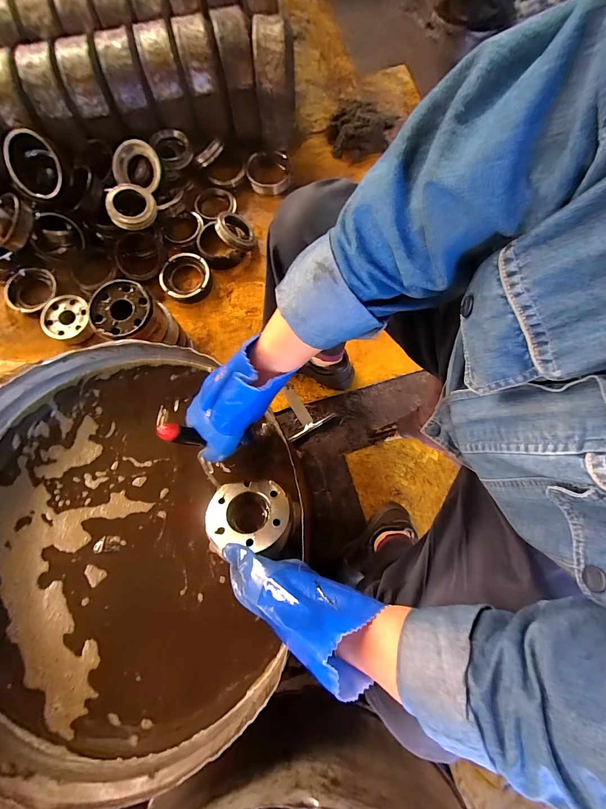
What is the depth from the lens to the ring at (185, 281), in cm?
85.0
